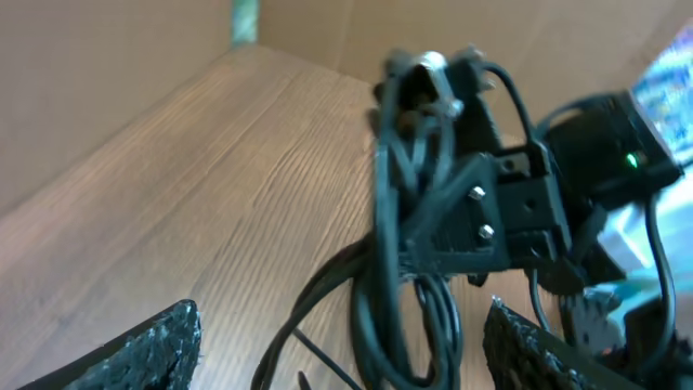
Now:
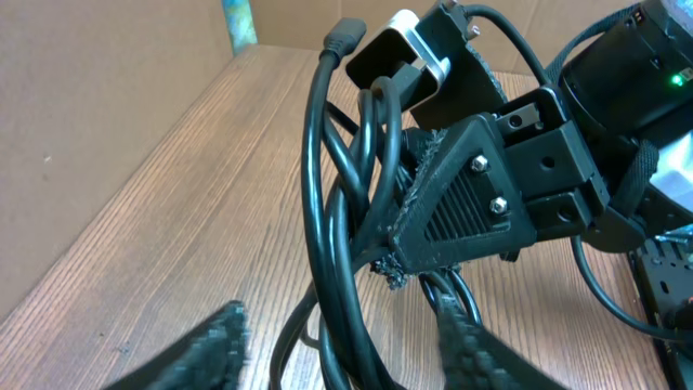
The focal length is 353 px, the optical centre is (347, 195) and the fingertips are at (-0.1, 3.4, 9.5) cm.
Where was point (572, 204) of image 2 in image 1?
[544, 241]
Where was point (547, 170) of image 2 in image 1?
[528, 210]
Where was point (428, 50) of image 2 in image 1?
[449, 90]
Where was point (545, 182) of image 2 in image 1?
[525, 220]
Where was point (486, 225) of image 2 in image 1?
[473, 247]
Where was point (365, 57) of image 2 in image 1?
[405, 84]
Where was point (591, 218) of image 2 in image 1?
[557, 256]
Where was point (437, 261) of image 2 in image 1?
[437, 267]
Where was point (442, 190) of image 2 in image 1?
[447, 209]
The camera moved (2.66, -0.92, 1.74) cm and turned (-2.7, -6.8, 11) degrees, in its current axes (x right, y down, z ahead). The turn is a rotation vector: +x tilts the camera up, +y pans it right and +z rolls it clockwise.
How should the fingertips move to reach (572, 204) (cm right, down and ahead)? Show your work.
Match in image 1: (544, 241)
Lens distortion: small
Corrected for the turn = (544, 241) rotated by (2.7, 6.8, -11) degrees = (606, 182)
Parallax in x = 606 - 572 = 34 px
Pixels from centre = 606 - 347 = 259 px
Depth = (focal length × move right - pixels from centre × move ahead) / parallax = (353 × 2.66 - 259 × 1.74) / 34 = (938.98 - 450.66) / 34 = 488.32 / 34 = 14.4 cm
Right of the camera = (x - centre x) × depth / focal length = (572 - 347) × 14.4 / 353 = 9.2 cm
Down from the camera = (y - centre y) × depth / focal length = (204 - 195) × 14.4 / 353 = 0.4 cm
From the fingertips = (right, down, depth) - fingertips = (9.2, 0.4, 14.4) - (-0.1, 3.4, 9.5) = (9.3, -3.0, 4.9) cm
Would the fingertips close on that exact spot? no
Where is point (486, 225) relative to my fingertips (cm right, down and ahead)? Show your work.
Match in image 1: (473, 247)
Lens distortion: small
Corrected for the turn = (473, 247) rotated by (2.7, 6.8, -11) degrees = (528, 202)
Parallax in x = 528 - 486 = 42 px
Pixels from centre = 528 - 347 = 181 px
Depth = (focal length × move right - pixels from centre × move ahead) / parallax = (353 × 2.66 - 181 × 1.74) / 42 = (938.98 - 314.94) / 42 = 624.04 / 42 = 14.9 cm
Right of the camera = (x - centre x) × depth / focal length = (486 - 347) × 14.9 / 353 = 5.9 cm
Down from the camera = (y - centre y) × depth / focal length = (225 - 195) × 14.9 / 353 = 1.3 cm
From the fingertips = (right, down, depth) - fingertips = (5.9, 1.3, 14.9) - (-0.1, 3.4, 9.5) = (6.0, -2.1, 5.4) cm
Would the fingertips close on that exact spot? no
